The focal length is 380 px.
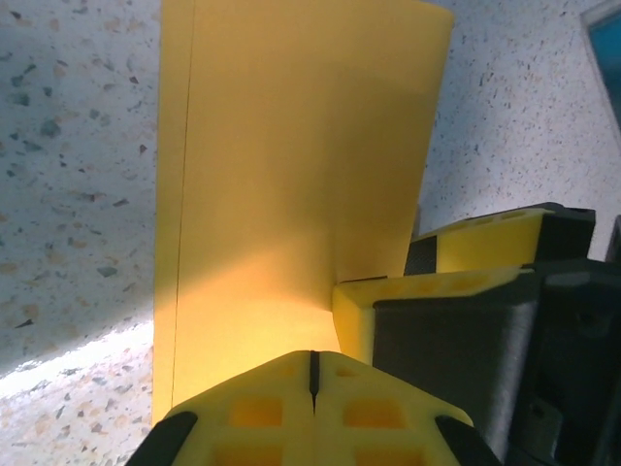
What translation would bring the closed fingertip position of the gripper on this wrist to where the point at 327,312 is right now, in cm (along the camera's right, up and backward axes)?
(0.5, 0.4, -5.1)

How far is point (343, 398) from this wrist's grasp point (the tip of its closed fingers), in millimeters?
25

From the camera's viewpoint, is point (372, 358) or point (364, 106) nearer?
point (372, 358)

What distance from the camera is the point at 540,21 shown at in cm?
19.8

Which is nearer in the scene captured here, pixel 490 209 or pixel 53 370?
pixel 53 370

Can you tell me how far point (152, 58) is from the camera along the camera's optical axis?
0.09m

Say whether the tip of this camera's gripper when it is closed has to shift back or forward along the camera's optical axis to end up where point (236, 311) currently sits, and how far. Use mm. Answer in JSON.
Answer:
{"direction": "forward", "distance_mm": 28}

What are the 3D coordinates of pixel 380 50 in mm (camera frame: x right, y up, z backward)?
(24, 62, -128)

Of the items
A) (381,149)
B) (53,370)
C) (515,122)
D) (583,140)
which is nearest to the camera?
(53,370)

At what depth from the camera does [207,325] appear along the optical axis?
0.12 metres

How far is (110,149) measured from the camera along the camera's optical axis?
8.7cm

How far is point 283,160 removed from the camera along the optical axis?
0.12 metres

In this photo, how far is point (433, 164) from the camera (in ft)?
0.56

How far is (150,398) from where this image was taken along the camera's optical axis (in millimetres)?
111

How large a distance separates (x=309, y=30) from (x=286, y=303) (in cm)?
8.7

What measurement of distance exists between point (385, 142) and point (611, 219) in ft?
1.33

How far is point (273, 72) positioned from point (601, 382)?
0.362ft

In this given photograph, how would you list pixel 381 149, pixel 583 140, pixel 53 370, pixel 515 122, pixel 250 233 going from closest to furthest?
pixel 53 370
pixel 250 233
pixel 381 149
pixel 515 122
pixel 583 140

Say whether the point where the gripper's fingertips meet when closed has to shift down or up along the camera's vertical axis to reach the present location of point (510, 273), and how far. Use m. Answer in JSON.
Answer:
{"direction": "up", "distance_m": 0.024}

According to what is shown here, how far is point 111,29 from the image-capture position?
0.08 m

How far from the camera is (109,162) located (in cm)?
8.8

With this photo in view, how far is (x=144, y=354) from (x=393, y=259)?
3.98 inches

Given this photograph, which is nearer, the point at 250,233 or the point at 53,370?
the point at 53,370

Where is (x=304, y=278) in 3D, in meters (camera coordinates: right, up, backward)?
(-0.002, -0.016, -0.134)

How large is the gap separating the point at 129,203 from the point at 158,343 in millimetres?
42

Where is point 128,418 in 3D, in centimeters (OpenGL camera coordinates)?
(-5.3, -5.4, -10.8)
